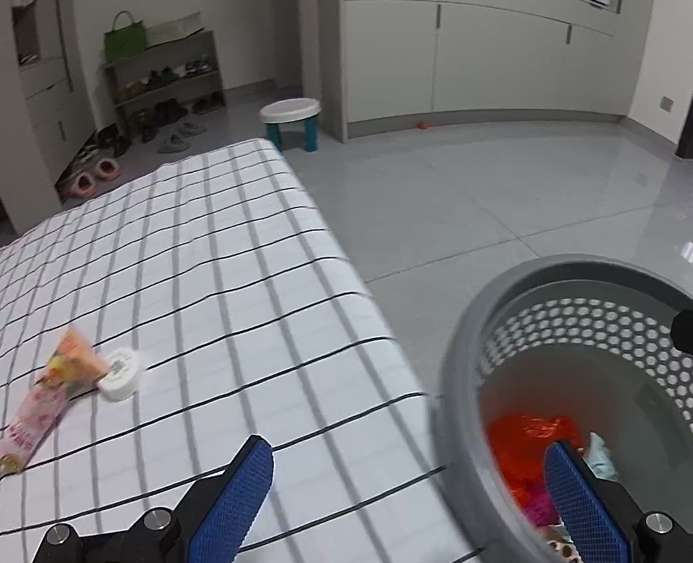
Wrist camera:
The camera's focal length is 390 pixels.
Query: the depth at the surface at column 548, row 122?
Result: 193.2 cm
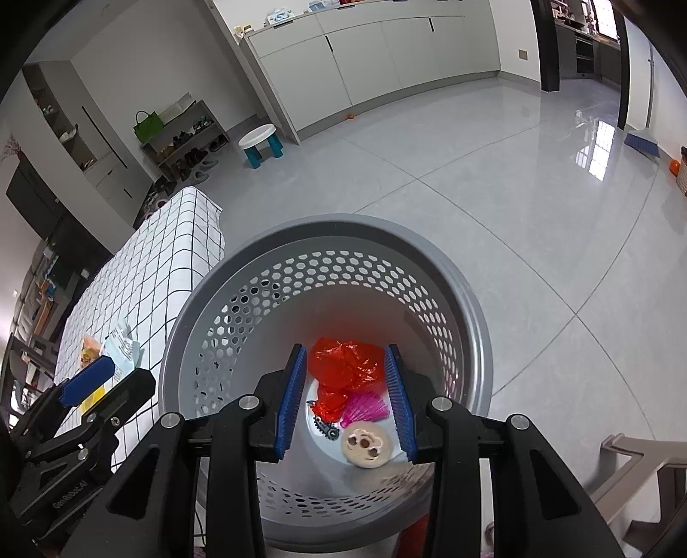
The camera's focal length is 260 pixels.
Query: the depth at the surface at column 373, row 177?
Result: 103.6 cm
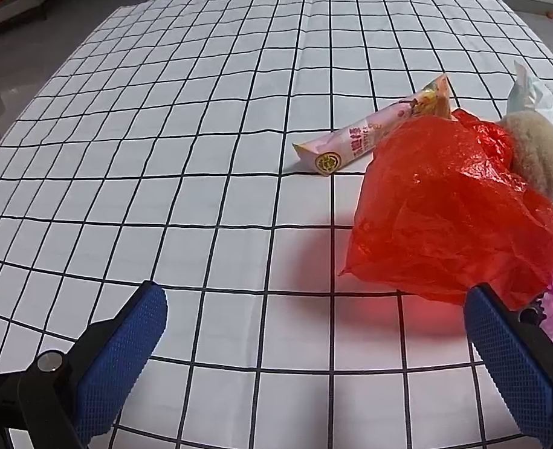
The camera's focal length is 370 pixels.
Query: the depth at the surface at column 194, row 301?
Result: 22.1 cm
